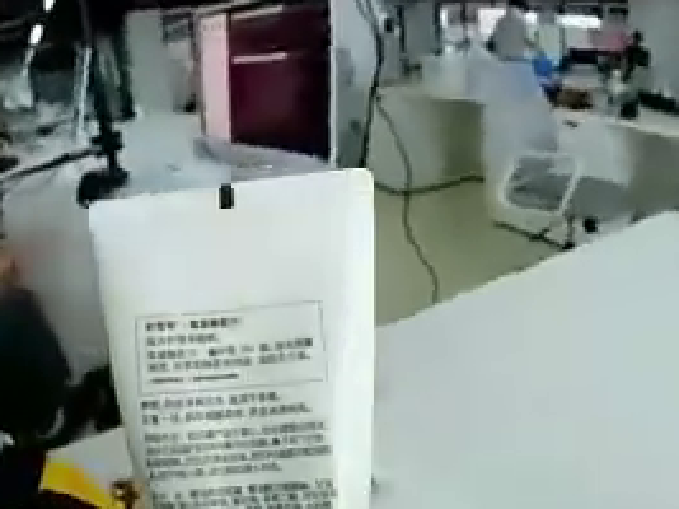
- How far into the scene is the surface at <308, 47>, counting from the camera in centimetres? Number only.
= 62.4
- Which is further off, the surface at <570, 484> or the surface at <631, 375>?
= surface at <631, 375>
- Is the surface at <57, 209> less than 90 centimeters from the camera?
= no
- In terms of distance to the camera, which is greater: the surface at <120, 357> or the surface at <603, 133>?
= surface at <603, 133>
- Any idea how far the surface at <308, 47> is from the surface at <120, 357> in centimetres? Number only.
= 59.8
- If I'm looking through this camera, how far away is the surface at <583, 8> in centimetres? Number only.
= 449.1
- What's the spatial distance between the surface at <631, 375> and the surface at <603, 133> in centimetres? Number only.
= 214.7
